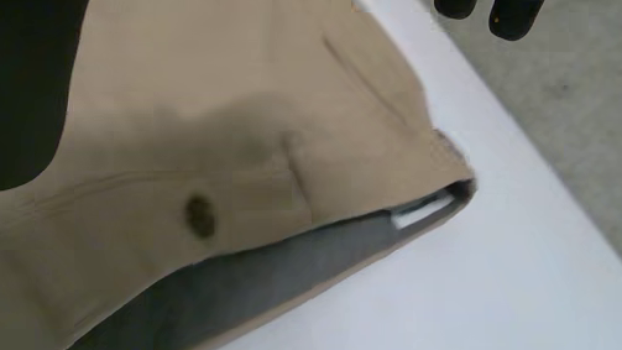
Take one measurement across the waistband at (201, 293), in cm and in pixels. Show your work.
Real span: about 3.6 cm
Edge pixels: (188, 267), (226, 342)
Span in the image = sqrt((226 - 188)^2 + (342 - 267)^2) = 84 px
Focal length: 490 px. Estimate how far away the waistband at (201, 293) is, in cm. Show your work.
Depth = focal length * real span / span in the image = 490 * 3.6 / 84 = 21.0 cm
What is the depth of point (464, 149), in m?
0.504
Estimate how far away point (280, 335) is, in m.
0.226
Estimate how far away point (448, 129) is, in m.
0.513
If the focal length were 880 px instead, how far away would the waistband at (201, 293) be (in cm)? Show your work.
Depth = focal length * real span / span in the image = 880 * 3.6 / 84 = 37.7 cm
